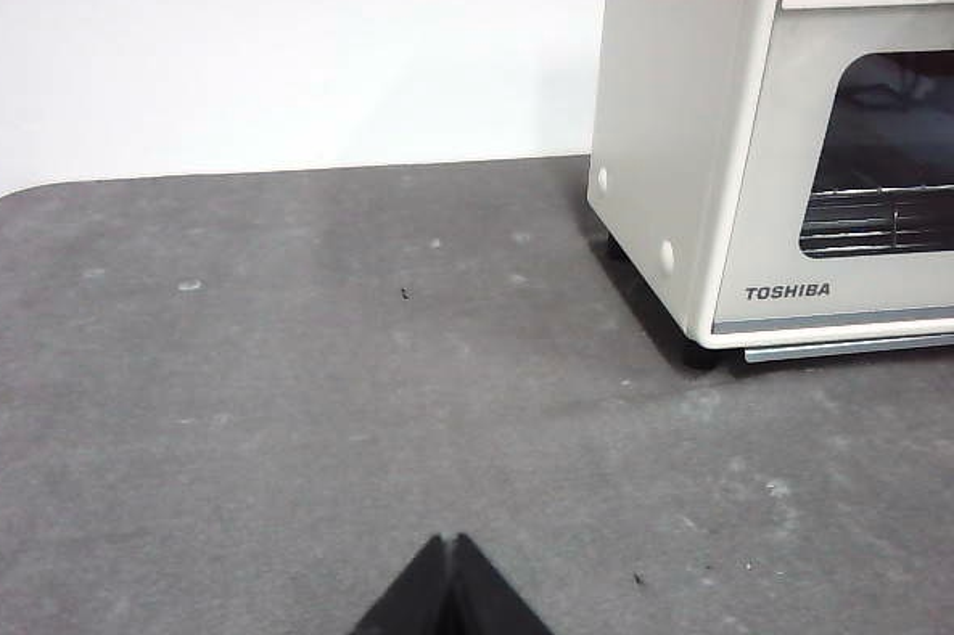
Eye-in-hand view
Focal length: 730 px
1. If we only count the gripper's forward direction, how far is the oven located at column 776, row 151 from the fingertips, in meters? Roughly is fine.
About 0.22 meters.
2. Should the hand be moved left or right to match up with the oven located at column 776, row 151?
Right.
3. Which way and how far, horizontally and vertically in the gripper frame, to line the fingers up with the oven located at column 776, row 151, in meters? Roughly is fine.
Right 0.13 meters, then up 0.05 meters.
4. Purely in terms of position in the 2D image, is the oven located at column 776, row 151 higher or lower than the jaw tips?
Higher.
